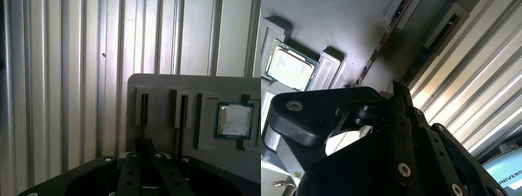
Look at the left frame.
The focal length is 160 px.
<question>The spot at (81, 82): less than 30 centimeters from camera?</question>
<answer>Yes.</answer>
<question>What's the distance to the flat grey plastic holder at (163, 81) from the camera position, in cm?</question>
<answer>About 16.1 centimeters.</answer>
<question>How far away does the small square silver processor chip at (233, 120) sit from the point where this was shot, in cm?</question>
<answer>About 15.5 centimeters.</answer>
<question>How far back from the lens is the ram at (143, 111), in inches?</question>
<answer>About 6.3 inches.</answer>
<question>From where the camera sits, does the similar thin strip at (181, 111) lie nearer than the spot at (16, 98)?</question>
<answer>Yes.</answer>
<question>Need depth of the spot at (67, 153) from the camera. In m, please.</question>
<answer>About 0.181 meters.</answer>
